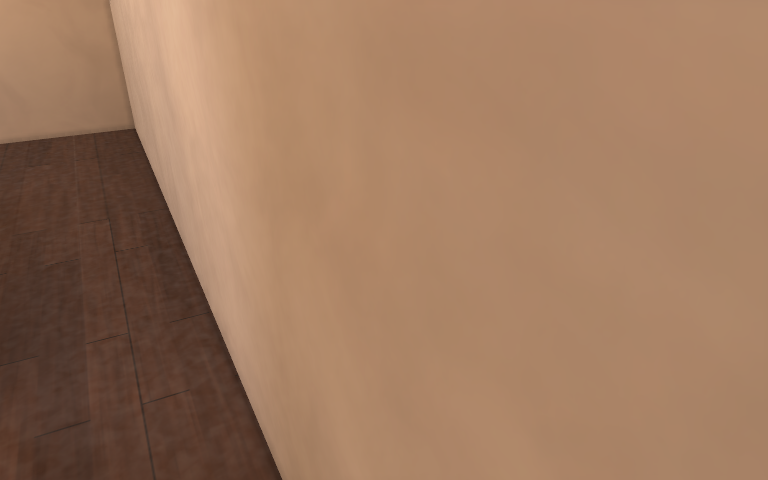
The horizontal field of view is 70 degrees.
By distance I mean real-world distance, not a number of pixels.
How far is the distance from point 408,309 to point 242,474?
1045 mm

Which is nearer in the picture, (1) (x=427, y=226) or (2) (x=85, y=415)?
(1) (x=427, y=226)

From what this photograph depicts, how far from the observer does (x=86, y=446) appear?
1.40m

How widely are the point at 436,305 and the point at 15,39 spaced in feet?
13.28

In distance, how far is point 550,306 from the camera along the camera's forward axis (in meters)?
0.32

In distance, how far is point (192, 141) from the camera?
1.49 metres

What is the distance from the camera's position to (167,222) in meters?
2.58

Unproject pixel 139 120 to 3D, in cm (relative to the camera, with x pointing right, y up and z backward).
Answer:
(-148.9, 72.8, -336.8)

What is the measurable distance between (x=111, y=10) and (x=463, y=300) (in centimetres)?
398.9

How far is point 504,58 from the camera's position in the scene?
30.7 centimetres

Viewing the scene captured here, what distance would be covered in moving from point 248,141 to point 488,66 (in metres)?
0.65

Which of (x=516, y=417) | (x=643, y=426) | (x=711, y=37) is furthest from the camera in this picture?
(x=516, y=417)

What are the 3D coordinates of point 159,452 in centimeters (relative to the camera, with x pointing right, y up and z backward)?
(-56.3, -53.3, -138.7)

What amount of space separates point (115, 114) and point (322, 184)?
12.586ft

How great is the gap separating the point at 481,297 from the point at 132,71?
10.358 feet

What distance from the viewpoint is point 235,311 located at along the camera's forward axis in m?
1.43

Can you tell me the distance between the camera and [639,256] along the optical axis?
0.830ft

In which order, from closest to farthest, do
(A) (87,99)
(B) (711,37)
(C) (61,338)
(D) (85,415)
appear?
(B) (711,37)
(D) (85,415)
(C) (61,338)
(A) (87,99)

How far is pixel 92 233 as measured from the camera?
2.48 m

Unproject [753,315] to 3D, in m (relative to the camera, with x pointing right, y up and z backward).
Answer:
(0.141, -0.029, -0.211)

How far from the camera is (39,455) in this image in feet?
4.52

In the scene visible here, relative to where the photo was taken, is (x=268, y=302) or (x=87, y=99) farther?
(x=87, y=99)

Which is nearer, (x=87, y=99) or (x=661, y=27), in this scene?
(x=661, y=27)
